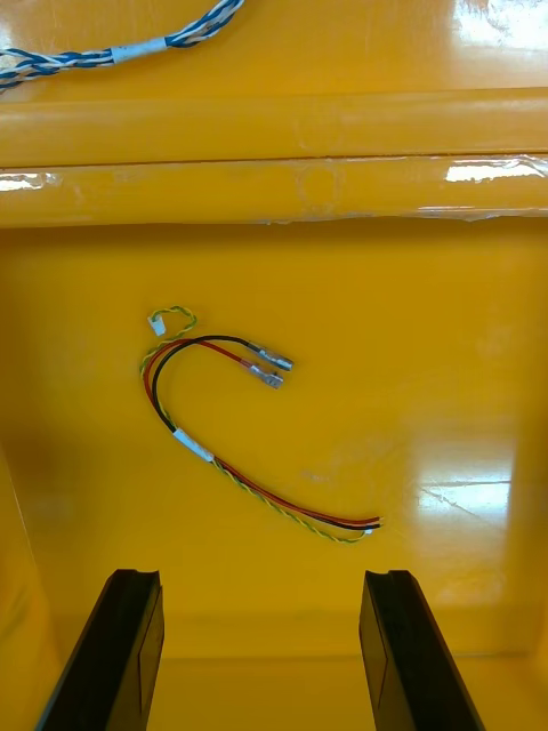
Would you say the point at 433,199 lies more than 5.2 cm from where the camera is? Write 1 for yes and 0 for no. 1
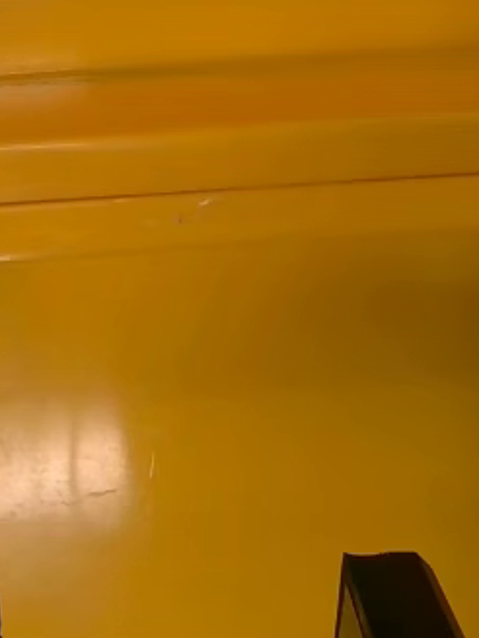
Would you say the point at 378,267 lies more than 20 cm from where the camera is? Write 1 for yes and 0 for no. 1
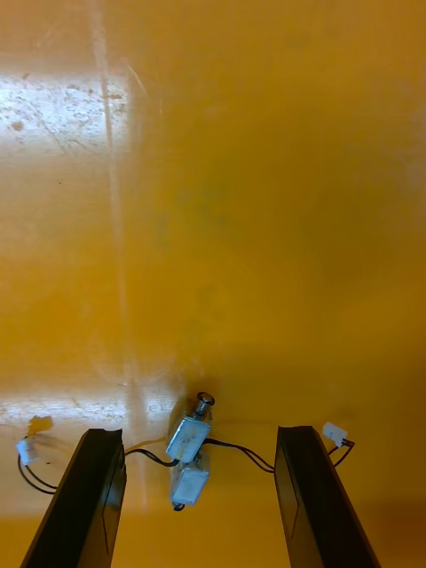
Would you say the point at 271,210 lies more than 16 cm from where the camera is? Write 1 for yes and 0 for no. 0
